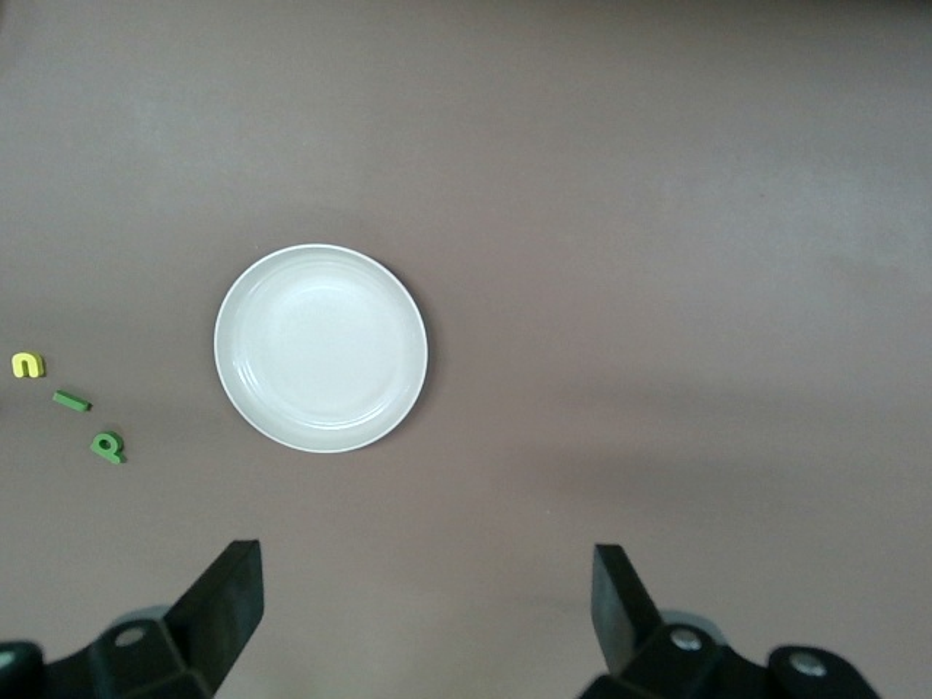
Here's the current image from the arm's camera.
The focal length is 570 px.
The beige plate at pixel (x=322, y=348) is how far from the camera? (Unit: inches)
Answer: ~21.4 inches
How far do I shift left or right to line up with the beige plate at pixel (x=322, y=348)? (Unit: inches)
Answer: 5.0 inches to the left
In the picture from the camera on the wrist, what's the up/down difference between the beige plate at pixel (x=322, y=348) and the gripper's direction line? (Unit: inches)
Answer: 0.7 inches up
